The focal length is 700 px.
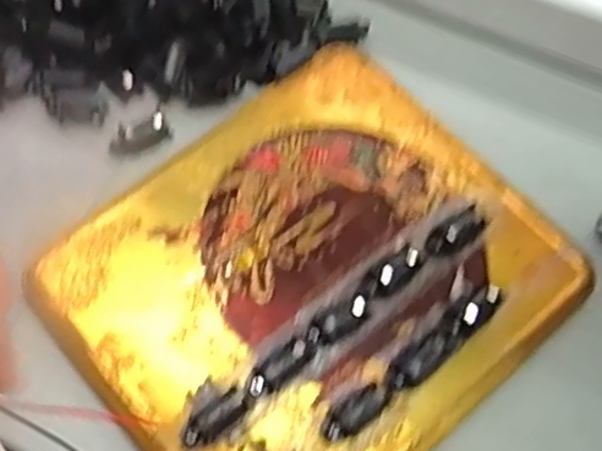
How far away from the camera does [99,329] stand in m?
0.33

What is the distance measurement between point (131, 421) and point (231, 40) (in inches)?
8.77

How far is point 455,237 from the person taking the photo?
14.60 inches

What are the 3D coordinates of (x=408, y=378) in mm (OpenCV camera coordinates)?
(48, 72, 338)

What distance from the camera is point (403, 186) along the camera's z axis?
0.39 m

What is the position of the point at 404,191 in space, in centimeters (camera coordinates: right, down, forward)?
(5.2, -1.8, 39.2)

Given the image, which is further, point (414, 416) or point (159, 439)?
point (414, 416)

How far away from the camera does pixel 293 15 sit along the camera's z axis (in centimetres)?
42.6

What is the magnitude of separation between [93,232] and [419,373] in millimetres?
173

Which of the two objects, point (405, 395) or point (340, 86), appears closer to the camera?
point (405, 395)

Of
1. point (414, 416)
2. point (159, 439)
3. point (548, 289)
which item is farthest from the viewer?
point (548, 289)

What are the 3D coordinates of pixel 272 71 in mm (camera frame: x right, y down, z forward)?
(-19, -88, 409)

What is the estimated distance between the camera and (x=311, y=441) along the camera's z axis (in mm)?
323

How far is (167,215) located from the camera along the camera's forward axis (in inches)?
14.08

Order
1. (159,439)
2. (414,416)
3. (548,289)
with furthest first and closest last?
(548,289) > (414,416) > (159,439)

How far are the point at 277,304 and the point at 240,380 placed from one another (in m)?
0.04

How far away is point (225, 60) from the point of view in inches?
15.96

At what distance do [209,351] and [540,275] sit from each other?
0.574 ft

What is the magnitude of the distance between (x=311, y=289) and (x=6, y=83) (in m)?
0.20

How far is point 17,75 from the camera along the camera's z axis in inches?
14.80

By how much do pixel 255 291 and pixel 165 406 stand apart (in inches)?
2.88

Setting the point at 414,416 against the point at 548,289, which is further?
the point at 548,289

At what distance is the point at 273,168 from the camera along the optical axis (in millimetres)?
384
